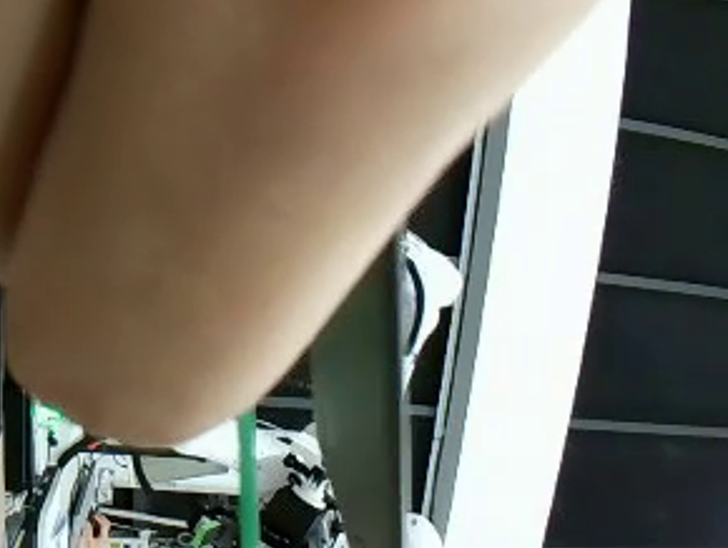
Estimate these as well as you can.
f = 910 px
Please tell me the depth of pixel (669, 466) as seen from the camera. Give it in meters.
5.54 m

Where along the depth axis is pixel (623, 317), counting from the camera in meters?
5.25 m

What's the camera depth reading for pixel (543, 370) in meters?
5.10 m

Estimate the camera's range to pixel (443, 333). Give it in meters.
5.22 m

